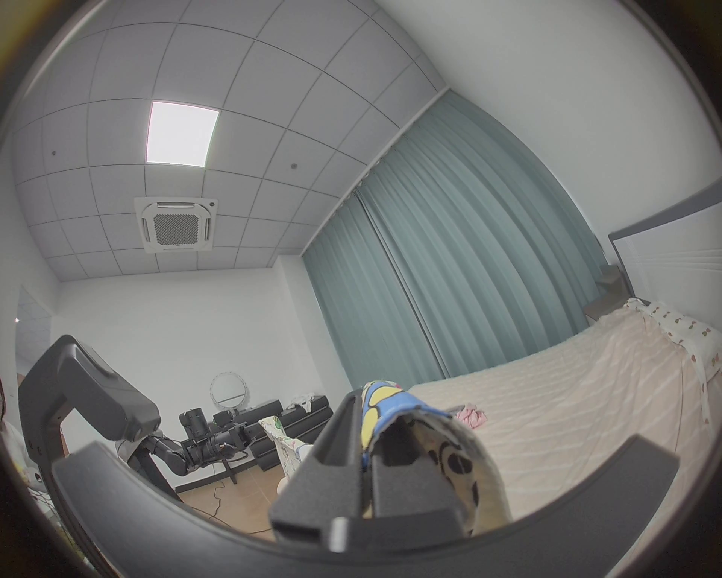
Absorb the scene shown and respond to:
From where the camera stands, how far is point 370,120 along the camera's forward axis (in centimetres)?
164.3

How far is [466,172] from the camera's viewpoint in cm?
150.1

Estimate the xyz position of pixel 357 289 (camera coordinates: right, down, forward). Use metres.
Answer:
(-0.050, 0.013, 2.574)

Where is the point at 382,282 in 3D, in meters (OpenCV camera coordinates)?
(0.248, -0.082, 2.280)

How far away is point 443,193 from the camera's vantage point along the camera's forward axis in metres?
1.687

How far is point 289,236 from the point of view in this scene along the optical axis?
2907 millimetres

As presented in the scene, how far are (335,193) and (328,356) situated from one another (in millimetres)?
2371

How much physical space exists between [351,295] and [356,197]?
1.338 m

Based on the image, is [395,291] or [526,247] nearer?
[526,247]

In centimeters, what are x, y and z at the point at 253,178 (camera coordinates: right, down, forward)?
(-114.8, -117.2, 173.5)

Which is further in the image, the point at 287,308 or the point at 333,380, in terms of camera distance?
the point at 287,308

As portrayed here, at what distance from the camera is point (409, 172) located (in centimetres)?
190.5

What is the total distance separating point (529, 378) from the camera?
825 mm

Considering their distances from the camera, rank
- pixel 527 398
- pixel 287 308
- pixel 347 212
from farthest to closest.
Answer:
pixel 287 308, pixel 347 212, pixel 527 398

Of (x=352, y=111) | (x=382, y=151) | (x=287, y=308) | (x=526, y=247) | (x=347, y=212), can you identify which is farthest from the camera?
(x=287, y=308)

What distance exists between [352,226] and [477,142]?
69.19 inches

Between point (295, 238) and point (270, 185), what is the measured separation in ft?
3.756

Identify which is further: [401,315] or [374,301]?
[374,301]

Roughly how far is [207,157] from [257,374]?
2677mm

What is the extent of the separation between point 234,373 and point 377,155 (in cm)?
339.3

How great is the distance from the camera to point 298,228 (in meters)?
2.832

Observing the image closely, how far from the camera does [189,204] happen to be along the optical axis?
5.089 ft

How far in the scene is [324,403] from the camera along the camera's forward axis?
2500 millimetres
